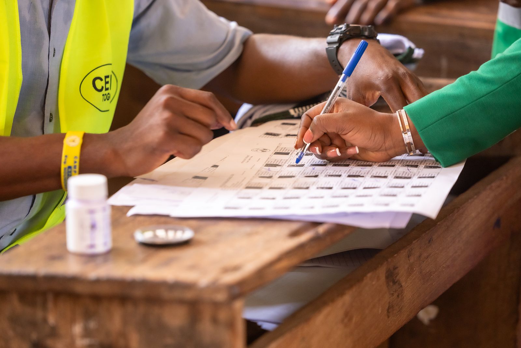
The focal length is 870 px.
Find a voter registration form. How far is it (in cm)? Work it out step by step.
Position in the image: (286, 182)
Opposite edges: (119, 190), (453, 182)
Size in the image = √((453 - 119)² + (190 - 182)²) = 334 px
Real size ≈ 32.8 cm
Depth = focal length · real size / size in the image = 870 · 32.8 / 334 = 85.4 cm
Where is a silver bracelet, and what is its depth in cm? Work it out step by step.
Position in the image: (403, 134)
Opposite edges: (396, 111), (409, 154)
Size in the image = √((409 - 396)² + (154 - 111)²) = 45 px
Real size ≈ 4.8 cm
Depth = focal length · real size / size in the image = 870 · 4.8 / 45 = 92.8 cm
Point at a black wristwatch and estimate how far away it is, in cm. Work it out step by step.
Position in the image: (343, 36)
Opposite edges: (327, 56), (372, 25)
Size in the image = √((372 - 327)² + (56 - 25)²) = 55 px
Real size ≈ 7.1 cm
Depth = focal length · real size / size in the image = 870 · 7.1 / 55 = 112.3 cm
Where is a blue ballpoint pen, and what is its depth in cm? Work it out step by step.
Position in the image: (338, 87)
Opposite edges: (296, 161), (365, 40)
Size in the image = √((365 - 296)² + (161 - 40)²) = 139 px
Real size ≈ 15.3 cm
Depth = focal length · real size / size in the image = 870 · 15.3 / 139 = 95.8 cm
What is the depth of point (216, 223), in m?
0.767
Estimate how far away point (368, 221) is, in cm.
74.9
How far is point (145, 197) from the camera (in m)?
0.830
